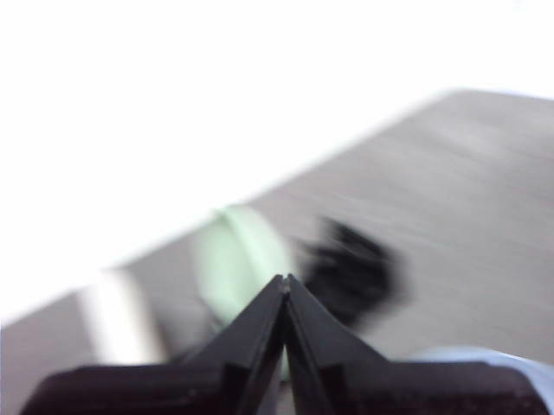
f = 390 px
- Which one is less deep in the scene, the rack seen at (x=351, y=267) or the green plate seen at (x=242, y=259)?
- The green plate is closer.
